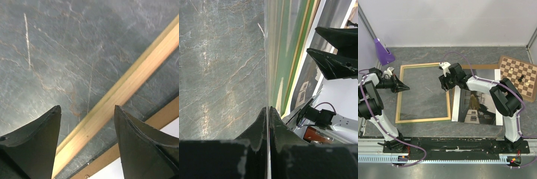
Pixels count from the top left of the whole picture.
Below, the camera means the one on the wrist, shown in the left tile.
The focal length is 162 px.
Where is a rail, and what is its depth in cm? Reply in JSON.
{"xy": [140, 70], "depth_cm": 17.4}
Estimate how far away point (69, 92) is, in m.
0.192
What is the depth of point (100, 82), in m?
0.186
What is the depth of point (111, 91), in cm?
18.4
